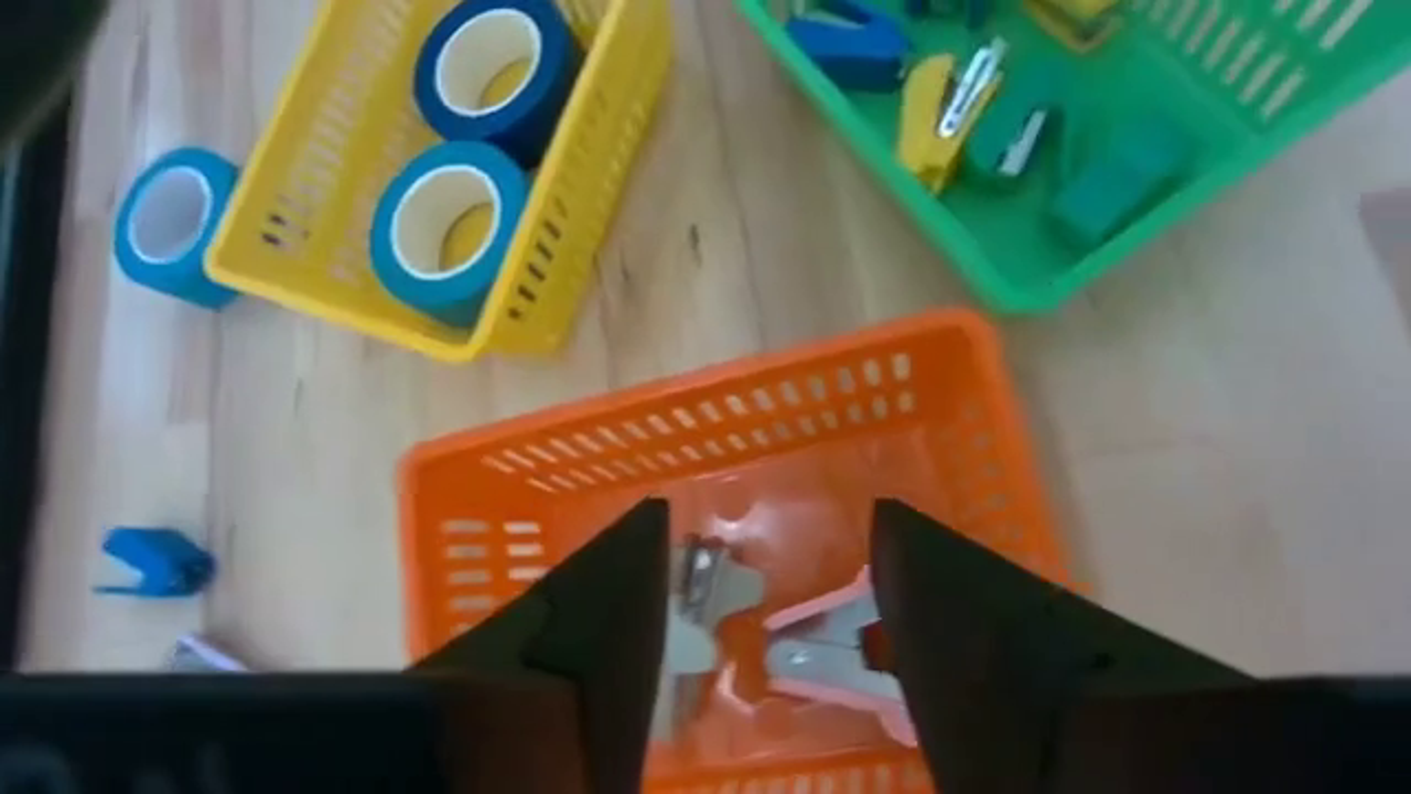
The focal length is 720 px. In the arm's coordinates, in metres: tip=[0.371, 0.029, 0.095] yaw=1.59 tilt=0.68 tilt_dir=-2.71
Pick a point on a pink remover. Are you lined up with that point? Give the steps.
Pink remover: pixel (819, 645)
Spot straight below the gripper: (859, 561)
Error right in the image ≈ -0.009 m
Error up in the image ≈ -0.023 m
Image right, in the arm's axes = (cos(yaw), sin(yaw)) = (cos(1.59), sin(1.59)) = (-0.019, 1.000)
Image up, in the arm's axes = (-sin(yaw), cos(yaw)) = (-1.000, -0.019)
Move = error right * image right + error up * image up = -0.009 * (-0.019, 1.000) + (-0.023) * (-1.000, -0.019) = (0.023, -0.009) m
Goal = tip + move = (0.371, 0.029) + (0.023, -0.009) = (0.394, 0.020) m
Length of the move = sqrt(0.023^2 + (-0.009)^2) = 0.025 m
Lined up (within 0.02 m)? 0.025 >= 0.02, so no
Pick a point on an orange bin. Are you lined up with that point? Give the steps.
Orange bin: pixel (662, 455)
Spot straight below the gripper: (859, 561)
Error right in the image ≈ -0.052 m
Error up in the image ≈ 0.029 m
Image right, in the arm's axes = (cos(yaw), sin(yaw)) = (cos(1.59), sin(1.59)) = (-0.019, 1.000)
Image up, in the arm's axes = (-sin(yaw), cos(yaw)) = (-1.000, -0.019)
Move = error right * image right + error up * image up = -0.052 * (-0.019, 1.000) + 0.029 * (-1.000, -0.019) = (-0.028, -0.053) m
Goal = tip + move = (0.371, 0.029) + (-0.028, -0.053) = (0.343, -0.024) m
Length of the move = sqrt((-0.028)^2 + (-0.053)^2) = 0.060 m
Lined up (within 0.02 m)? 0.060 >= 0.02, so no
